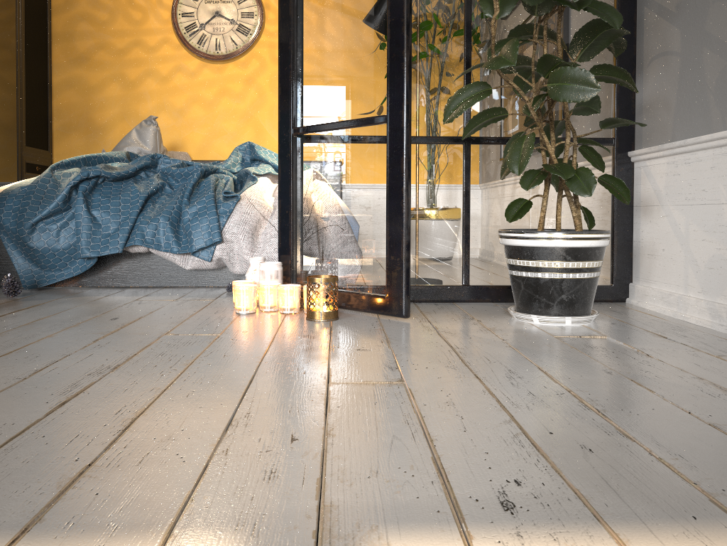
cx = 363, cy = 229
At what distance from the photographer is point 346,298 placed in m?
2.20

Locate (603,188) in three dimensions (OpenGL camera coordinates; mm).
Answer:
(951, 163, -2492)

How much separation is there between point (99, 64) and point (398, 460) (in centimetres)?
493

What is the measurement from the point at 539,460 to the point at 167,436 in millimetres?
556

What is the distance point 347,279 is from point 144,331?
71 centimetres

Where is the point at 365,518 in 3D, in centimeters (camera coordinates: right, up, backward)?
(0, -32, -71)

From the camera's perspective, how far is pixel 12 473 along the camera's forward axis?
83 cm

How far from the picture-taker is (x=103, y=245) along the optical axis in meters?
2.75

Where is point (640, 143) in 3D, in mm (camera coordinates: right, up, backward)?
(1075, 333, -2435)

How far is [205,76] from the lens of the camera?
5.04m

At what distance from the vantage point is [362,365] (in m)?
1.43

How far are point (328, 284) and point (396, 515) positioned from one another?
1.58 meters

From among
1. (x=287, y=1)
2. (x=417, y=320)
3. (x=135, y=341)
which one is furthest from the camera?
(x=287, y=1)

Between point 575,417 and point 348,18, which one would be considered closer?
point 575,417

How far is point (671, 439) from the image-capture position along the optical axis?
960 millimetres

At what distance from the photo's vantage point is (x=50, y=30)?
16.2 feet

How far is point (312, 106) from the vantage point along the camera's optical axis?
233cm

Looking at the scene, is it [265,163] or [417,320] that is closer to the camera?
[417,320]

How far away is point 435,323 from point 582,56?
1.07 m

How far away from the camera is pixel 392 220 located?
6.72 ft

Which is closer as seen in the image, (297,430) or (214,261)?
(297,430)

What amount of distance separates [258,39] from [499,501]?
479cm

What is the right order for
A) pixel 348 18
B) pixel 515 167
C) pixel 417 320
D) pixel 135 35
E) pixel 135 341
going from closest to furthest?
pixel 135 341 → pixel 515 167 → pixel 417 320 → pixel 348 18 → pixel 135 35
